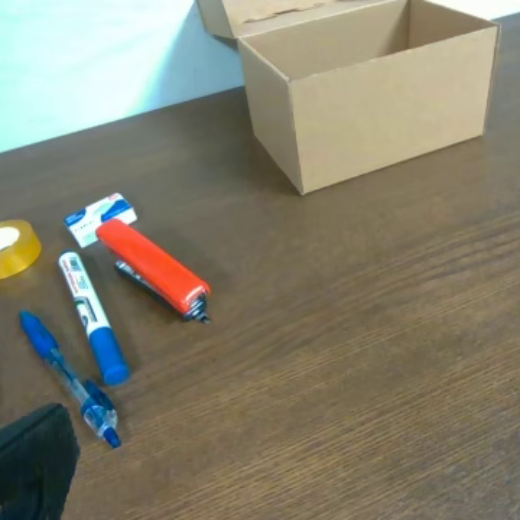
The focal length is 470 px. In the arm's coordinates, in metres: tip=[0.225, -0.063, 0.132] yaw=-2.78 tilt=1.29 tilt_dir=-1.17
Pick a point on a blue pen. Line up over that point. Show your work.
Blue pen: pixel (97, 409)
Spot straight below the gripper: below the image
Gap right in the image ≈ -0.133 m
Gap up in the image ≈ 0.090 m
Image right, in the arm's axes = (cos(yaw), sin(yaw)) = (cos(-2.78), sin(-2.78)) = (-0.935, -0.354)
Image up, in the arm's axes = (-sin(yaw), cos(yaw)) = (0.354, -0.935)
Move = gap right * image right + gap up * image up = -0.133 * (-0.935, -0.354) + 0.090 * (0.354, -0.935) = (0.156, -0.037) m
Goal = tip + move = (0.225, -0.063) + (0.156, -0.037) = (0.381, -0.100) m
Length of the move = sqrt(0.156^2 + (-0.037)^2) = 0.160 m
Lined up to begin with (within 0.02 m)? 0.160 >= 0.02, so no
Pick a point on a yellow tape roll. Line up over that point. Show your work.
Yellow tape roll: pixel (0, 250)
Spot straight below the gripper: below the image
Gap right in the image ≈ -0.258 m
Gap up in the image ≈ 0.228 m
Image right, in the arm's axes = (cos(yaw), sin(yaw)) = (cos(-2.78), sin(-2.78)) = (-0.935, -0.354)
Image up, in the arm's axes = (-sin(yaw), cos(yaw)) = (0.354, -0.935)
Move = gap right * image right + gap up * image up = -0.258 * (-0.935, -0.354) + 0.228 * (0.354, -0.935) = (0.322, -0.122) m
Goal = tip + move = (0.225, -0.063) + (0.322, -0.122) = (0.547, -0.185) m
Length of the move = sqrt(0.322^2 + (-0.122)^2) = 0.344 m
Lined up to begin with (within 0.02 m)? 0.344 >= 0.02, so no
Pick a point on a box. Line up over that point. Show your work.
Box: pixel (370, 70)
Spot straight below the gripper: below the image
Gap right in the image ≈ 0.041 m
Gap up in the image ≈ 0.322 m
Image right, in the arm's axes = (cos(yaw), sin(yaw)) = (cos(-2.78), sin(-2.78)) = (-0.935, -0.354)
Image up, in the arm's axes = (-sin(yaw), cos(yaw)) = (0.354, -0.935)
Move = gap right * image right + gap up * image up = 0.041 * (-0.935, -0.354) + 0.322 * (0.354, -0.935) = (0.076, -0.316) m
Goal = tip + move = (0.225, -0.063) + (0.076, -0.316) = (0.301, -0.379) m
Length of the move = sqrt(0.076^2 + (-0.316)^2) = 0.325 m
Lined up to begin with (within 0.02 m)? 0.325 >= 0.02, so no
